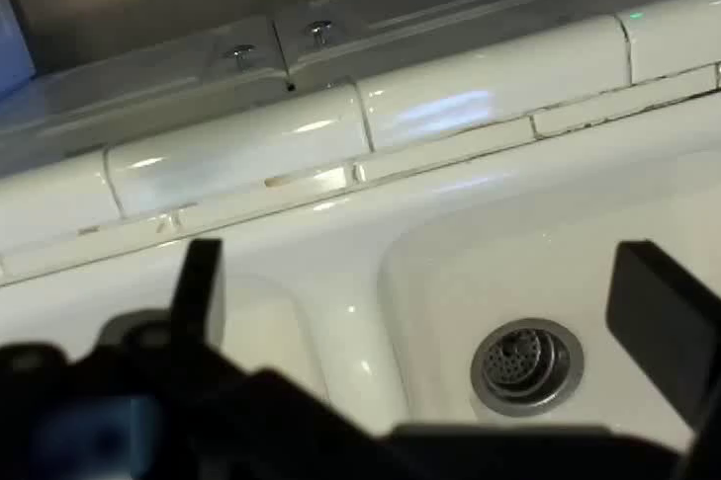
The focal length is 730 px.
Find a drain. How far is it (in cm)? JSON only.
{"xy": [530, 357], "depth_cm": 72.0}
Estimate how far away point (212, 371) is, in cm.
10.6
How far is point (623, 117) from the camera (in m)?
0.439
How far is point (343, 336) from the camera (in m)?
0.503
